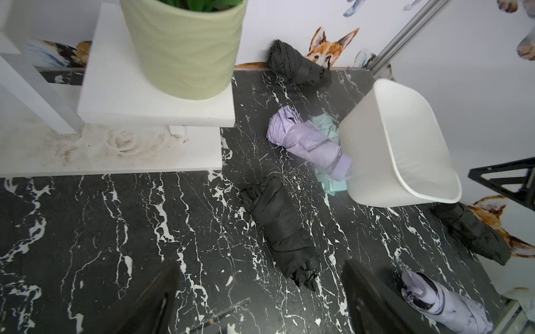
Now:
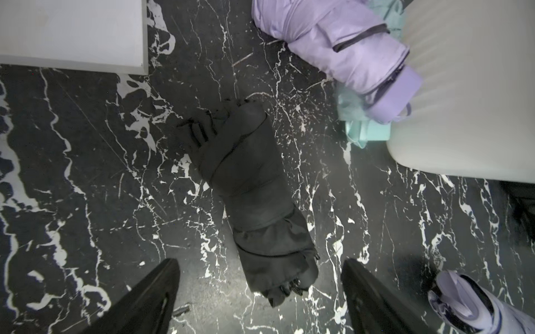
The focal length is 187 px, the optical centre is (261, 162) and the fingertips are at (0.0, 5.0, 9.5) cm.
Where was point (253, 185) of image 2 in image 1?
[281, 215]
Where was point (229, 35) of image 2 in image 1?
[256, 146]
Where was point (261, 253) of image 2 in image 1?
[289, 249]
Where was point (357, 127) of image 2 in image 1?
[327, 184]
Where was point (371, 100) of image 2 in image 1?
[330, 170]
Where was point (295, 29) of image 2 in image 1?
[288, 143]
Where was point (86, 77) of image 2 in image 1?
[195, 173]
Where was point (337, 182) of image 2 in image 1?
[323, 217]
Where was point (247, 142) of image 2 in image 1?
[277, 195]
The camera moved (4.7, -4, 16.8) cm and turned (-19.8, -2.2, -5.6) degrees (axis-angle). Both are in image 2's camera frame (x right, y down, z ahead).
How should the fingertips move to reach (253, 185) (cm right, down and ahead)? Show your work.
Same point in image 1: (281, 215)
Lens distortion: small, but non-square pixels can throw off triangulation
Estimated depth: about 14.4 cm
Right of the camera: about -0.6 cm
Down from the camera: about 1.6 cm
Offset = (right, down, depth) - fingertips = (-0.6, 1.6, 14.4) - (0.0, 5.0, 9.5) = (-0.6, -3.4, 4.9) cm
Between the fingers? no
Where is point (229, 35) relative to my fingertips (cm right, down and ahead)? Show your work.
Same point in image 1: (256, 146)
Lens distortion: small, but non-square pixels can throw off triangulation
Estimated depth: about 19.3 cm
Right of the camera: about -3.3 cm
Down from the camera: about -12.4 cm
Offset = (right, down, depth) - fingertips = (-3.3, -12.4, 19.3) - (0.0, 5.0, 9.5) = (-3.3, -17.4, 9.8) cm
Between the fingers? no
